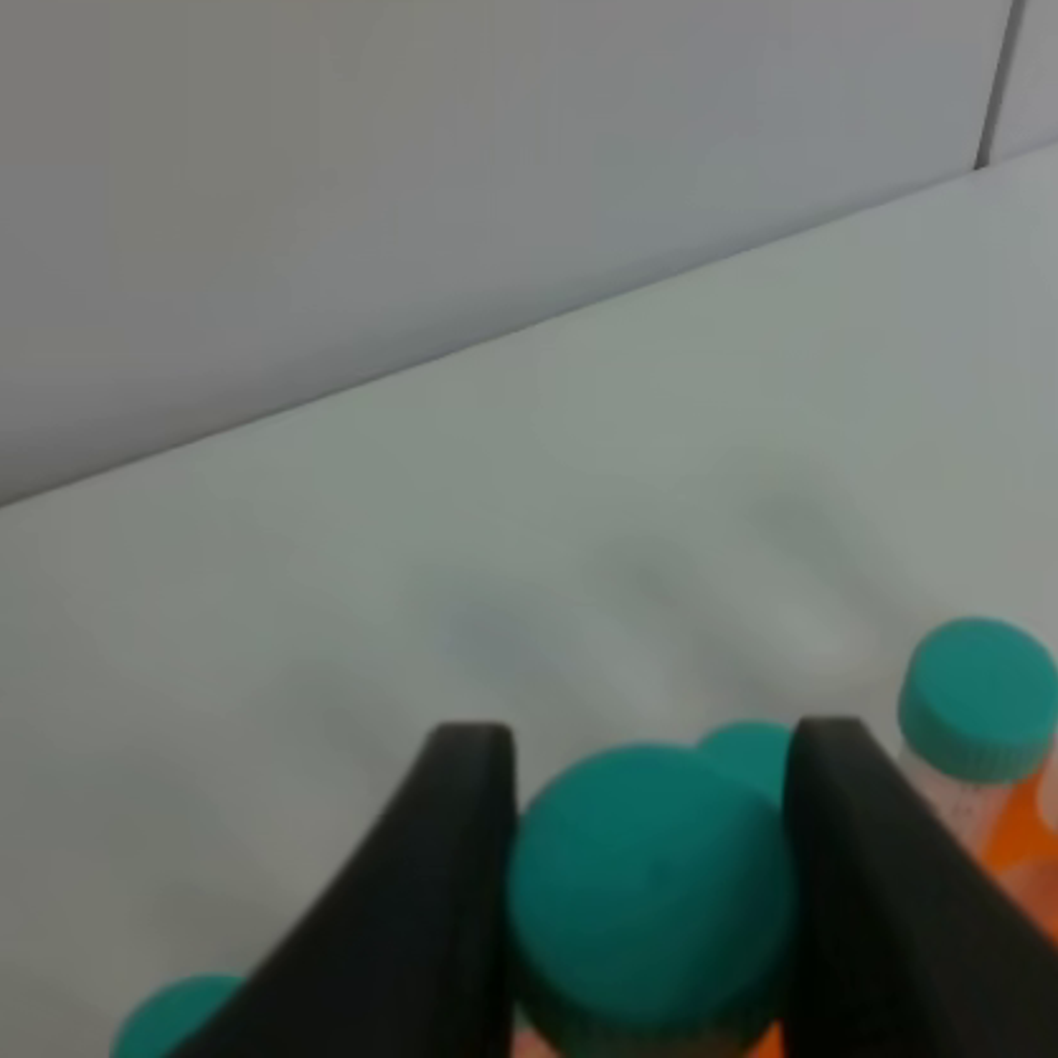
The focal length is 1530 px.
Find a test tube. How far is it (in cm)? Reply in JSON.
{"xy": [983, 691], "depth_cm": 19.9}
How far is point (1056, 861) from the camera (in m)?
0.254
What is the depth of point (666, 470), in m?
0.379
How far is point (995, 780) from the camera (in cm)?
20.0
